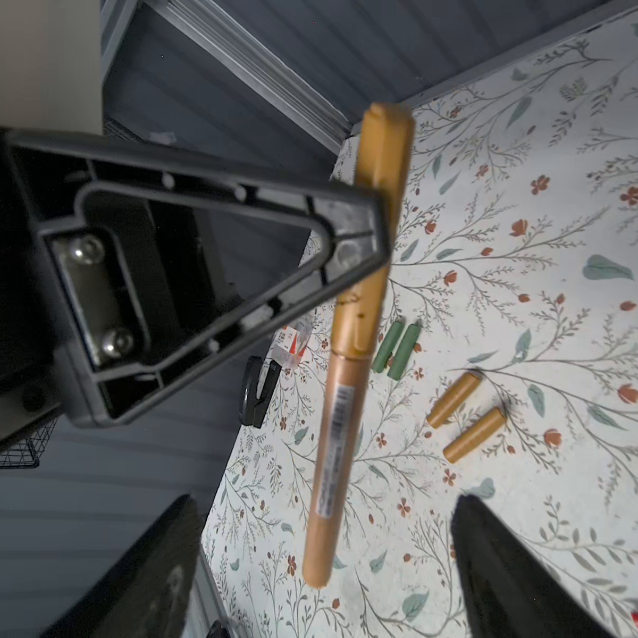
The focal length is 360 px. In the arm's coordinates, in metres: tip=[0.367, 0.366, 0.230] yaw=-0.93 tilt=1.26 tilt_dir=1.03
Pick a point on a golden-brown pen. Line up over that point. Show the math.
Golden-brown pen: pixel (387, 125)
Where the gripper would land: (611, 555)
Error right in the image: about 0.061 m, after correcting for the viewing angle (in raw pixels, the point is left of the landing spot)
Error up in the image: about 0.052 m
Image right, in the arm's axes = (cos(yaw), sin(yaw)) = (cos(-0.93), sin(-0.93)) = (0.598, -0.802)
Image up, in the arm's axes = (-sin(yaw), cos(yaw)) = (0.802, 0.598)
Move = error right * image right + error up * image up = 0.061 * (0.598, -0.802) + 0.052 * (0.802, 0.598) = (0.078, -0.018) m
New position = tip + move = (0.367, 0.366) + (0.078, -0.018) = (0.445, 0.348) m
Distance to move = sqrt(0.078^2 + (-0.018)^2) = 0.080 m
Lined up before moving (within 0.02 m)? 0.080 >= 0.02, so no
